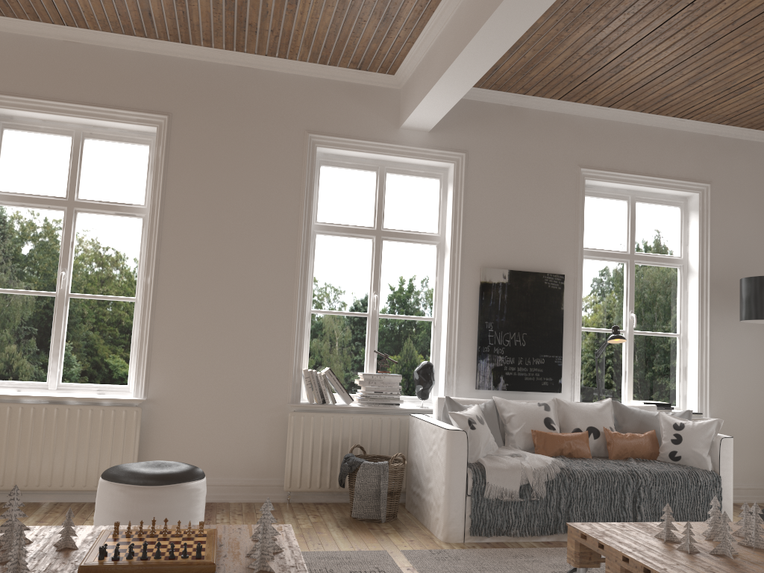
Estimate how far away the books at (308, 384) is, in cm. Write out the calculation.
Edge pixels: (305, 368), (311, 404)
Actual size ≈ 25.5 cm
Size in pixels = √((311 - 305)² + (404 - 368)²) = 36 px
Focal length ≈ 660 px
Distance from the camera = focal length · actual size / size in pixels = 660 · 25.5 / 36 = 467.5 cm
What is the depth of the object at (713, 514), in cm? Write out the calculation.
Edge pixels: (717, 499), (706, 539)
Actual size ≈ 19.2 cm
Size in pixels = √((717 - 706)² + (539 - 499)²) = 41 px
Distance from the camera = focal length · actual size / size in pixels = 660 · 19.2 / 41 = 309.1 cm
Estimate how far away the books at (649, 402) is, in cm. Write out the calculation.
Edge pixels: (632, 402), (672, 406)
Actual size ≈ 31.9 cm
Size in pixels = √((672 - 632)² + (406 - 402)²) = 40 px
Distance from the camera = focal length · actual size / size in pixels = 660 · 31.9 / 40 = 526.4 cm
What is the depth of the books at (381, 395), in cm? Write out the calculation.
Edge pixels: (356, 395), (400, 397)
Actual size ≈ 32.1 cm
Size in pixels = √((400 - 356)² + (397 - 395)²) = 44 px
Distance from the camera = focal length · actual size / size in pixels = 660 · 32.1 / 44 = 481.5 cm
